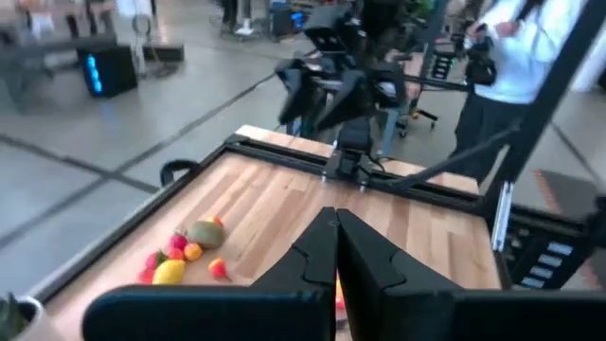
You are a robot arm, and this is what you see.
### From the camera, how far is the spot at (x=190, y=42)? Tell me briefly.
Depth: 5.3m.

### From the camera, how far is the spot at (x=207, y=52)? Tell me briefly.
Depth: 5.0m.

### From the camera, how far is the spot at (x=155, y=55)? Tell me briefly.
Depth: 4.4m.

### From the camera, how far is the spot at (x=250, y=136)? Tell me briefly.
Depth: 1.0m.

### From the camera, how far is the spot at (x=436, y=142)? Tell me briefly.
Depth: 3.0m.

